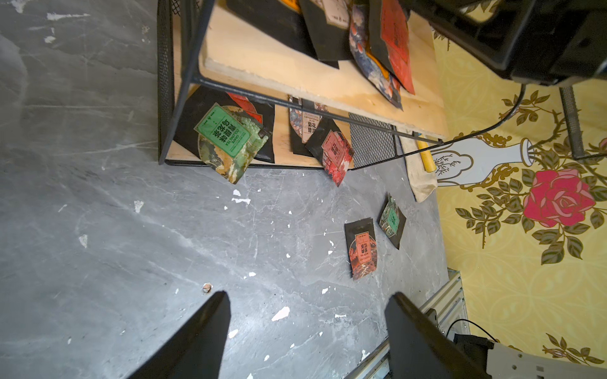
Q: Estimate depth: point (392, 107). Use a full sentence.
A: Point (392, 107) lies at roughly 7.2 inches from the camera.
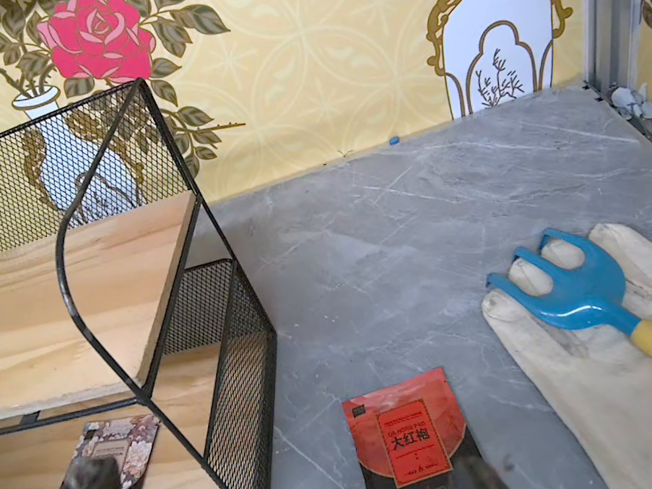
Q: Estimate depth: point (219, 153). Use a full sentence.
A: Point (219, 153) lies at roughly 24.8 inches from the camera.
